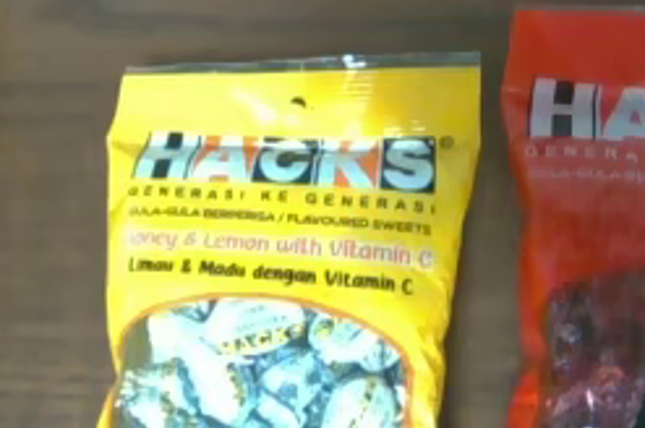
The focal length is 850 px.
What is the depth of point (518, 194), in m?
0.231
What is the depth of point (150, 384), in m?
0.236
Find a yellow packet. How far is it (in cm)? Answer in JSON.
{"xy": [288, 168], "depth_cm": 24.7}
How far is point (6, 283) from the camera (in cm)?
28.8
